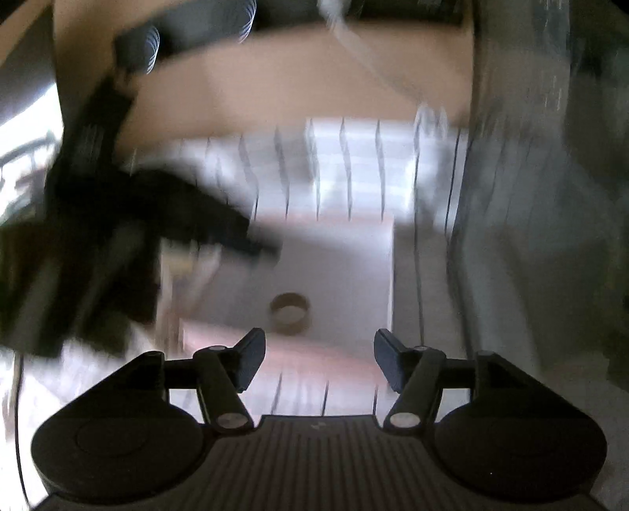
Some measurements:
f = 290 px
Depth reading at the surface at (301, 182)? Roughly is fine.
16 in
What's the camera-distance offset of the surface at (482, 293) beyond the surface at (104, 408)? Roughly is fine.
8 in
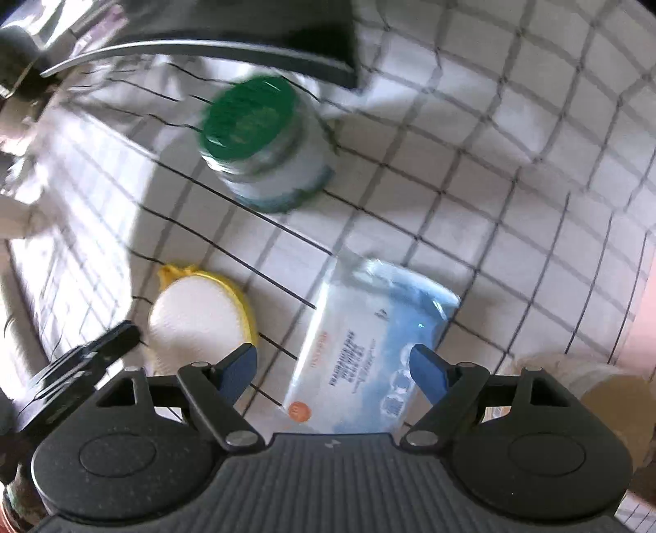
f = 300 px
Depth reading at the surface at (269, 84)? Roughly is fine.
7 in
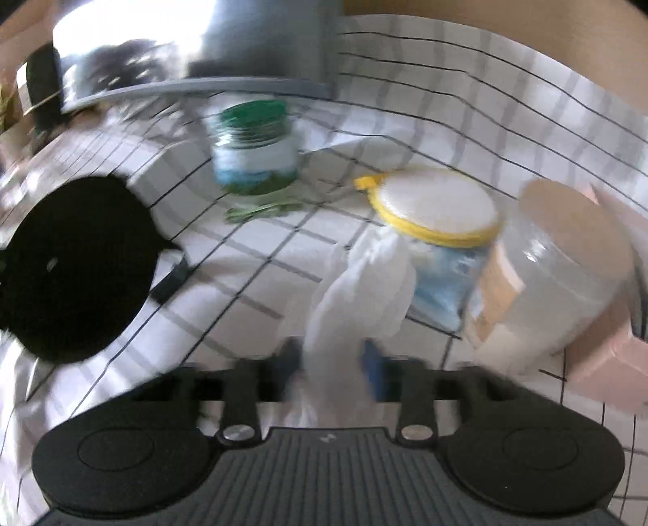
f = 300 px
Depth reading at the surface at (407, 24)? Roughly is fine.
8 in
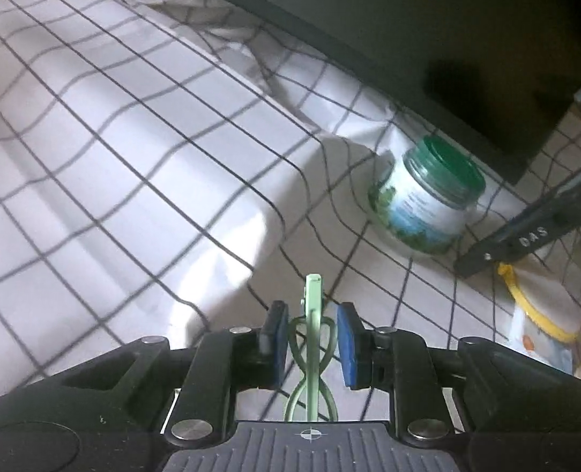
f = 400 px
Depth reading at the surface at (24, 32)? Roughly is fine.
10 in
